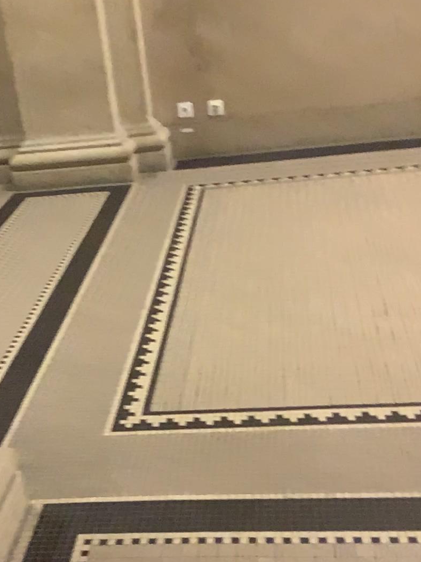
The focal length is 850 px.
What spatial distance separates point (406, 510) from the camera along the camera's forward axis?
2.00 metres

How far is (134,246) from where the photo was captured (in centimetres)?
378

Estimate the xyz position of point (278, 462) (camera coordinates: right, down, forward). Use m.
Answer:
(0.18, 0.47, 2.22)

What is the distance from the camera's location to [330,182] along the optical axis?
4336mm

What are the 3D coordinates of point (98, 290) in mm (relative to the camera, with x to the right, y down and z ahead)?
(-448, 39, 3373)

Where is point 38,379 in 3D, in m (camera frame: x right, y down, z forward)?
(-0.56, 0.32, 2.73)

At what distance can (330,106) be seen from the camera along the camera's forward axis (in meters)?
5.02

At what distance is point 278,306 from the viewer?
3073 mm

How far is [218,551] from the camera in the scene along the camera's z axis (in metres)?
1.93

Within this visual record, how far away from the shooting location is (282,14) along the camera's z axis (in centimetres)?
484

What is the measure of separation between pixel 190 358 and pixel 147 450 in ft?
1.70

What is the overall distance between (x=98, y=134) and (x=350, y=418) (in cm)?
303

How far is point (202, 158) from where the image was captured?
16.1 feet

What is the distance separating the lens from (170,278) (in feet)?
11.2
